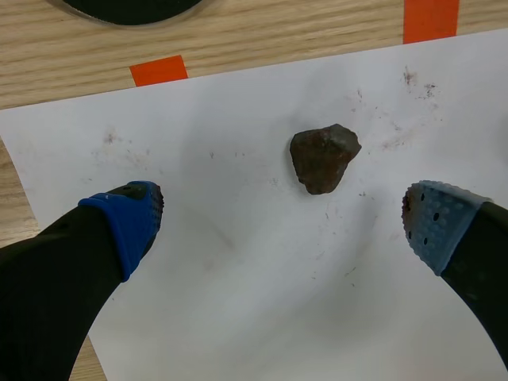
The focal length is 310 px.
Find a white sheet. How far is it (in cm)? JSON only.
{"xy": [239, 310], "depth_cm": 16.0}
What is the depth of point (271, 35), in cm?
11.3
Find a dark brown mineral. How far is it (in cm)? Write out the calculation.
Position in the image: (323, 157)
Opposite edges: (293, 167), (359, 151)
Size in the image = sqrt((359 - 293)^2 + (167 - 151)^2) = 68 px
Actual size ≈ 2.6 cm
Distance = focal length * actual size / size in the image = 310 * 2.6 / 68 = 11.9 cm
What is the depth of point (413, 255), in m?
0.152
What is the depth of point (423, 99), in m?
0.124
